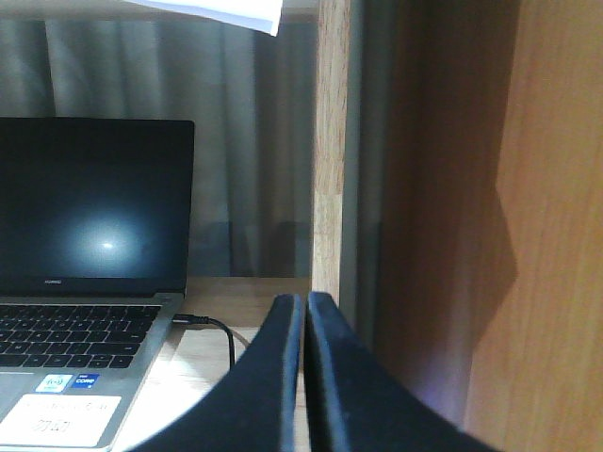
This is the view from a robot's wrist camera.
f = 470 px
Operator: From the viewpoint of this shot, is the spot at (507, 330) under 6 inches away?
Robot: No
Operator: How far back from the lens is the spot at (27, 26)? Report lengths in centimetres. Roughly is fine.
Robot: It's about 61 centimetres away.
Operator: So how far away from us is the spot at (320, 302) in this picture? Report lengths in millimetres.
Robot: I'd estimate 110 millimetres.
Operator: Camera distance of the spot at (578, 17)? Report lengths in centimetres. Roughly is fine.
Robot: It's roughly 30 centimetres from the lens.
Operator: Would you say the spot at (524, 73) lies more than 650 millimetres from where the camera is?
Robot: No
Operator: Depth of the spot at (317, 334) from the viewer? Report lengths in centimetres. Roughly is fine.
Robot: 9 centimetres.
